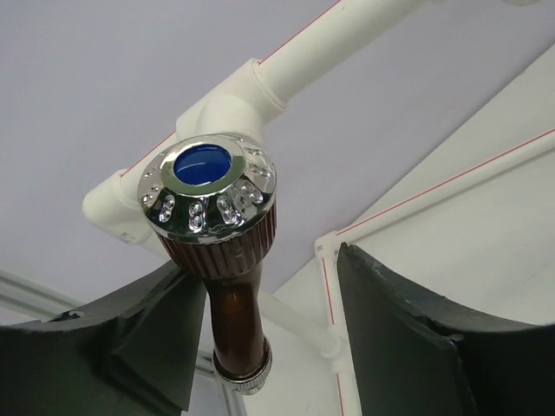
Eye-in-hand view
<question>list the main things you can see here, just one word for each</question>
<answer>pipes, knob, gripper</answer>
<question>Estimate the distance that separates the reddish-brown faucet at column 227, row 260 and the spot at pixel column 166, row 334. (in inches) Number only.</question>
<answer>1.0</answer>
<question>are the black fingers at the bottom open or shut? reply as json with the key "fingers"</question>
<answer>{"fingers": "open"}</answer>
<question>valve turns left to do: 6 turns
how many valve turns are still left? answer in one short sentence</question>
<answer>there are 6 turns left to do.</answer>
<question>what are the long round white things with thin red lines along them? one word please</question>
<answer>pipes</answer>
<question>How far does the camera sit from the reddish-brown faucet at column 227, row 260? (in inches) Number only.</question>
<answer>3.9</answer>
